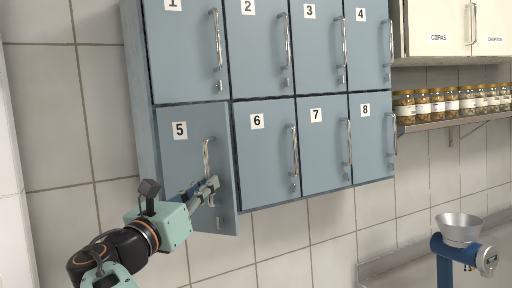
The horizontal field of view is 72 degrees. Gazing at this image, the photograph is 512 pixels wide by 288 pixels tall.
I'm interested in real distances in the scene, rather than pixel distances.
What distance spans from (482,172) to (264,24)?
1.63 m

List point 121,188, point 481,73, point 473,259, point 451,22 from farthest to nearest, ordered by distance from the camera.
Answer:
point 481,73 → point 451,22 → point 473,259 → point 121,188

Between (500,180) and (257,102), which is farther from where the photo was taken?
(500,180)

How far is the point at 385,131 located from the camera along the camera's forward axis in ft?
3.89

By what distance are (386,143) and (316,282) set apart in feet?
2.07

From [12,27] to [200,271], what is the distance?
34.85 inches

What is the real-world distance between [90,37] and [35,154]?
35.0 cm

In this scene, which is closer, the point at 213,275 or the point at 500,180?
the point at 213,275

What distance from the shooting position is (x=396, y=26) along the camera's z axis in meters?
1.20

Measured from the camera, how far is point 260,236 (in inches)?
50.01

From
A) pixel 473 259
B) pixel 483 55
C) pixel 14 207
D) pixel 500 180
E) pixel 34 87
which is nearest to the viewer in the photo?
pixel 14 207

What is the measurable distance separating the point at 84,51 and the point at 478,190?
2001 millimetres

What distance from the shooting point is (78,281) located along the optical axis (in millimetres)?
463

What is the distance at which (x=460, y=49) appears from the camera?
51.82 inches

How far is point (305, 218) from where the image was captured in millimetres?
1363

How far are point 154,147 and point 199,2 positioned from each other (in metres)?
0.37

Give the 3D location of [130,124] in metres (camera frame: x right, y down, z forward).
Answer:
(-0.371, -0.058, 1.036)

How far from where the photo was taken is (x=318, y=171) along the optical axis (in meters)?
1.06

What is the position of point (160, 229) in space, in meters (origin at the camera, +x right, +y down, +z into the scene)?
(-0.151, 0.135, 0.554)

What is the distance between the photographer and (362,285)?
1471 mm

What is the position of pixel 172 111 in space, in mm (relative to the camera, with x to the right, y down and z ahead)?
(-190, -74, 796)

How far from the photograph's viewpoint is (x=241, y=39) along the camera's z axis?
913 mm

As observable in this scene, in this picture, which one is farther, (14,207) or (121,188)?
(121,188)
